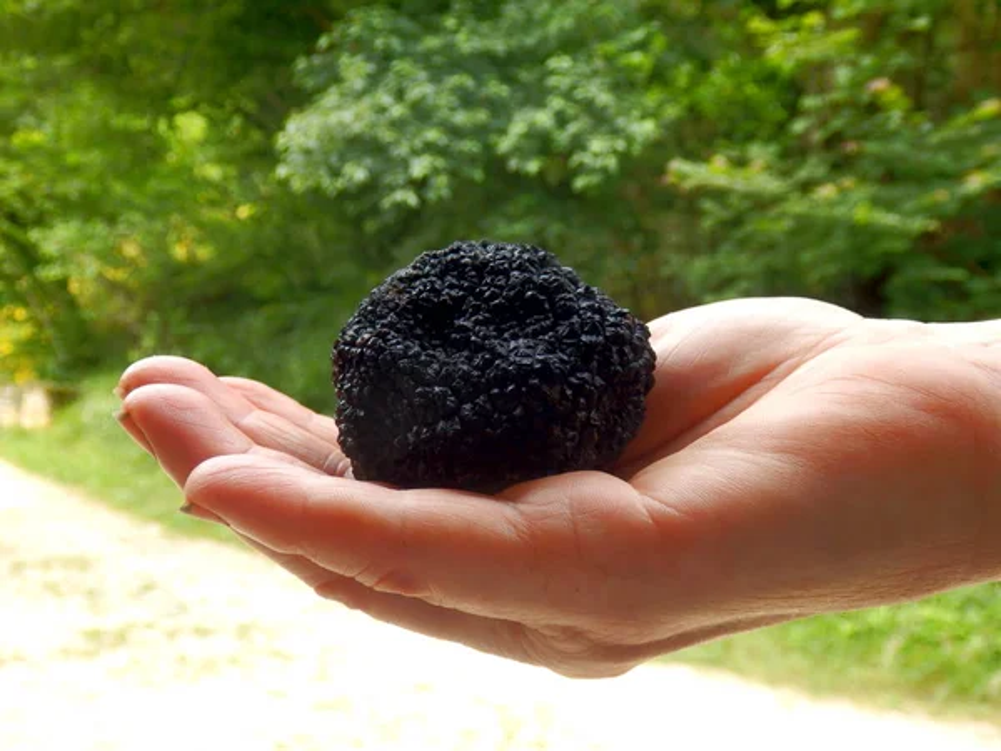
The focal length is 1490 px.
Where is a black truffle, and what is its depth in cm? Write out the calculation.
Pixel: (489, 372)
Edge pixels: (336, 386), (653, 356)
Span in pixels = √((653 - 336)² + (386 - 356)²) = 318 px
Real span ≈ 6.8 cm
Depth = focal length × real span / span in pixels = 1490 × 6.8 / 318 = 31.9 cm
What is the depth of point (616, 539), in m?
0.274
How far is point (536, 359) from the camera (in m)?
0.310
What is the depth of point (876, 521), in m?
0.286
